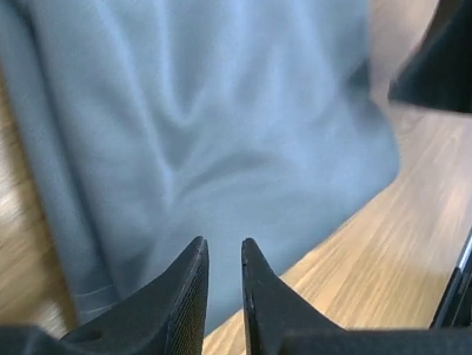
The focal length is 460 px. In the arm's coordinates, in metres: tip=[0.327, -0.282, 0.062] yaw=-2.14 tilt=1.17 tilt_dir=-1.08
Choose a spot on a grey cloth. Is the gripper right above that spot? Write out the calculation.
Grey cloth: pixel (183, 45)
Where the gripper would land: (153, 243)
Gap right in the picture ≈ 0.015 m
Gap up in the picture ≈ 0.081 m
Picture right, in the arm's axes = (cos(yaw), sin(yaw)) = (cos(-2.14), sin(-2.14)) = (-0.539, -0.842)
Picture up, in the arm's axes = (-sin(yaw), cos(yaw)) = (0.842, -0.539)
Move = gap right · picture right + gap up · picture up = 0.015 · (-0.539, -0.842) + 0.081 · (0.842, -0.539) = (0.060, -0.056) m
Goal = tip + move = (0.327, -0.282) + (0.060, -0.056) = (0.387, -0.338) m
Length of the move = √(0.060² + (-0.056)²) = 0.082 m
Lined up (within 0.02 m)? 0.082 ≥ 0.02, so no
